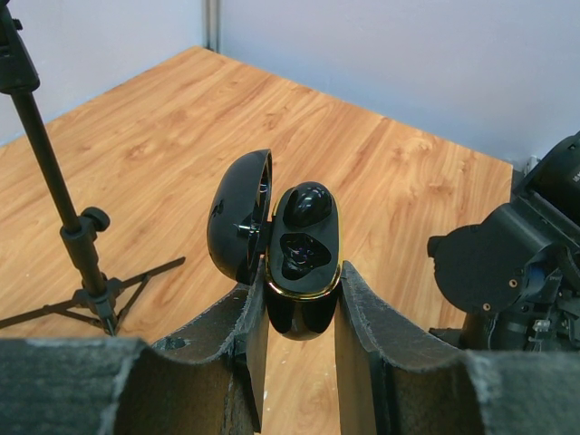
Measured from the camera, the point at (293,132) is 688 mm away.
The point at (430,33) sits 696 mm from the camera.
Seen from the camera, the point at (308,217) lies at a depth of 122 mm.
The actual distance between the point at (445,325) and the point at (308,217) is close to 401 mm.
